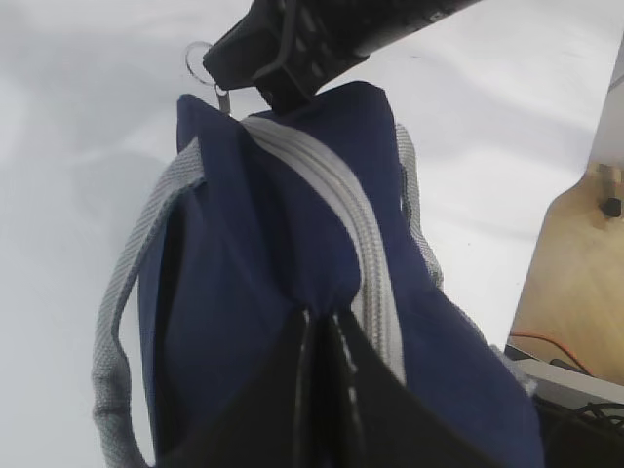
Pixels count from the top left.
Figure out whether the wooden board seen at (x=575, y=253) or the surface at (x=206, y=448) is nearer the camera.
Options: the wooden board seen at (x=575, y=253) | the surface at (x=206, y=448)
the surface at (x=206, y=448)
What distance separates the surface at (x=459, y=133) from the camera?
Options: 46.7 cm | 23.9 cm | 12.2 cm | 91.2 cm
46.7 cm
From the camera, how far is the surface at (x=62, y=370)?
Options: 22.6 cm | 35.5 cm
35.5 cm
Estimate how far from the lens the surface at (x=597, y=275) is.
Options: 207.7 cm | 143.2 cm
143.2 cm
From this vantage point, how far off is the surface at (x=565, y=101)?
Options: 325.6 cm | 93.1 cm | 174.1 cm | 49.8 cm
49.8 cm
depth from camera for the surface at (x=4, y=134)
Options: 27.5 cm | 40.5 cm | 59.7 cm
40.5 cm
